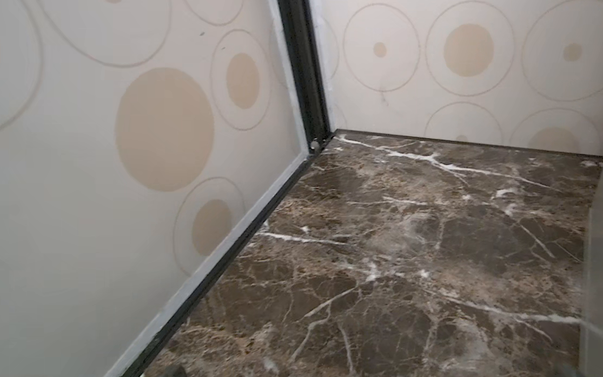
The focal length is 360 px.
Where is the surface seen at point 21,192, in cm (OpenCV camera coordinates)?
(-17.6, 0.2, 27.1)

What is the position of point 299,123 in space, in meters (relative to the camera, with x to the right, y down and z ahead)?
(0.001, -0.089, 0.538)

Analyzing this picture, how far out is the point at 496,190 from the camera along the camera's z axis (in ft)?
1.12

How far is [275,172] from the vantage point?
0.51 meters

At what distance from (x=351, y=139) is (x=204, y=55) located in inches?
7.90

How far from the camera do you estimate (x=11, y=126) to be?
0.856 feet

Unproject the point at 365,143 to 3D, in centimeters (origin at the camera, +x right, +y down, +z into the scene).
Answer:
(8.6, -5.5, 46.7)

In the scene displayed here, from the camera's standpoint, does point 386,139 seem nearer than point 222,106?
No

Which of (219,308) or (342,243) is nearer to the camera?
(219,308)

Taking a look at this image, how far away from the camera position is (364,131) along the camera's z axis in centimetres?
53.1

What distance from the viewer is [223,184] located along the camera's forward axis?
42.7cm

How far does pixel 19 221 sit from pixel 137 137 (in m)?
0.10

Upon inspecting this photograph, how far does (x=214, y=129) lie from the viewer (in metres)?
0.40

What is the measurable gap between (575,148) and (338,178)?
0.966ft

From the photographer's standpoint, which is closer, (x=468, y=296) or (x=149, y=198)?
(x=468, y=296)

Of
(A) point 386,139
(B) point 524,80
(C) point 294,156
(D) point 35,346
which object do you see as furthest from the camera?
(C) point 294,156

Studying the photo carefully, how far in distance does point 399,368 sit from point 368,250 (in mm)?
106

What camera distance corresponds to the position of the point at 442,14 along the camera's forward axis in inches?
15.49

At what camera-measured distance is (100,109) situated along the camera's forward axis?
30.3 centimetres

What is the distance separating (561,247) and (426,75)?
0.836 ft

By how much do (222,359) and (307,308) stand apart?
67mm

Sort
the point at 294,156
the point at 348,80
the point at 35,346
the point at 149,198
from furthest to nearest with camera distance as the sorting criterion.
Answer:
1. the point at 294,156
2. the point at 348,80
3. the point at 149,198
4. the point at 35,346

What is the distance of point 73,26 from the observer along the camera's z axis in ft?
0.92
